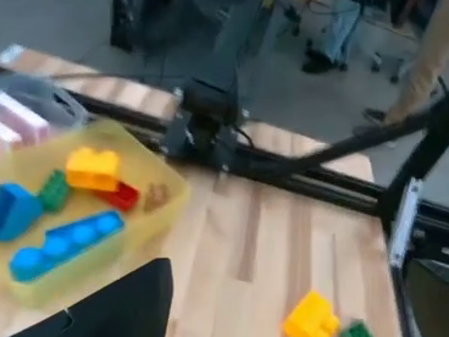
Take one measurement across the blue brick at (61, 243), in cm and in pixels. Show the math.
True size ≈ 12.9 cm
Edge pixels: (11, 270), (117, 215)
Size in pixels = √((117 − 11)² + (270 − 215)²) = 119 px
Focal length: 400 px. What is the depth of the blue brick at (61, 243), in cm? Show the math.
Depth = focal length × true size ÷ size in pixels = 400 × 12.9 ÷ 119 = 43.4 cm
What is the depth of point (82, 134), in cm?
57.8
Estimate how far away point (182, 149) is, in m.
0.68
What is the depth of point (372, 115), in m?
2.76
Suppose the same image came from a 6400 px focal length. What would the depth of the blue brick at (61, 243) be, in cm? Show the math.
Depth = focal length × true size ÷ size in pixels = 6400 × 12.9 ÷ 119 = 693.8 cm
